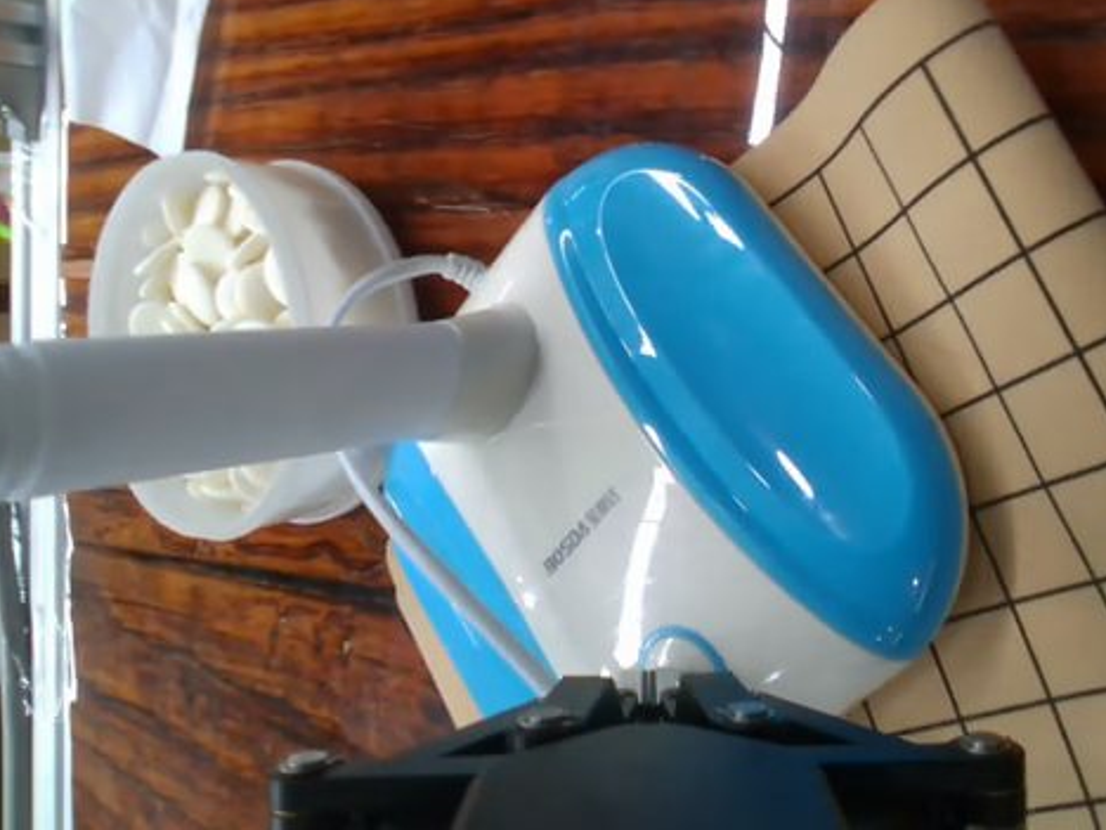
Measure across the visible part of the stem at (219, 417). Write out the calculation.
Physical span ~ 2.9 cm
Endpoints: (211, 334), (224, 466)
Span in the image = sqrt((224 - 211)**2 + (466 - 334)**2) = 133 px
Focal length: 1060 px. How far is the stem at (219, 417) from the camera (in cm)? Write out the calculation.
Depth = focal length * physical span / span in the image = 1060 * 2.9 / 133 = 23.1 cm
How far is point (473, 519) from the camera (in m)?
0.304
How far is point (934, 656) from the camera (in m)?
0.260
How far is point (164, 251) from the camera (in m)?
0.378
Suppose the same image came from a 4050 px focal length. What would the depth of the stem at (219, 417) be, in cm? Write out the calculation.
Depth = focal length * physical span / span in the image = 4050 * 2.9 / 133 = 88.3 cm
